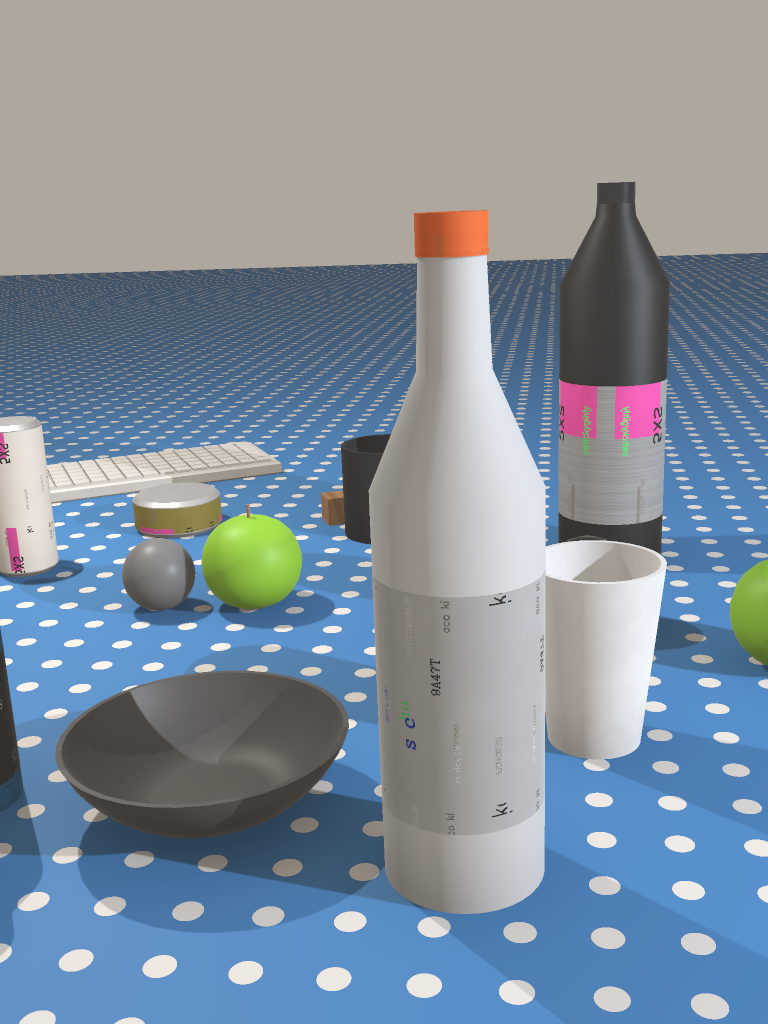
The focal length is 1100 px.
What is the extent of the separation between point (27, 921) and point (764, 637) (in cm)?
45.9

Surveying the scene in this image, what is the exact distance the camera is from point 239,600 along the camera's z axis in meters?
0.84

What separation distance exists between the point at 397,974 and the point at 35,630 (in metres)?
0.48

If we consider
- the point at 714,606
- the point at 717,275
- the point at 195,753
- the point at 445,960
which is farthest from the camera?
the point at 717,275

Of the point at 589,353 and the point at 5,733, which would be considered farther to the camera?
the point at 589,353

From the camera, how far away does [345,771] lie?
616 millimetres

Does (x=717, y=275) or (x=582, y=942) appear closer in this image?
(x=582, y=942)

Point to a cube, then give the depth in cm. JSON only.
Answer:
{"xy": [333, 507], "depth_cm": 107.4}

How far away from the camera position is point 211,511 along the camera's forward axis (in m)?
1.07

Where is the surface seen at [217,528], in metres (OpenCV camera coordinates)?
(-0.129, 0.013, 0.853)

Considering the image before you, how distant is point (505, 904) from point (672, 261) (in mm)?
4371

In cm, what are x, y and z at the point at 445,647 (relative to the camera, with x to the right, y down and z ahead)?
(2.5, 5.6, 45.6)

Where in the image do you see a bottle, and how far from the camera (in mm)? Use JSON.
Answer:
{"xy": [459, 604], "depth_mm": 450}

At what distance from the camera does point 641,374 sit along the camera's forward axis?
2.876 feet

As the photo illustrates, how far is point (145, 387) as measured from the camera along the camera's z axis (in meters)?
1.94

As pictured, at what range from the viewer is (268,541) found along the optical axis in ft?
2.74

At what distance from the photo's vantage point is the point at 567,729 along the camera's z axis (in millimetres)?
619

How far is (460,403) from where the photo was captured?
0.45m

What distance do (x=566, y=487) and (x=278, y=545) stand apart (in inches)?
10.02
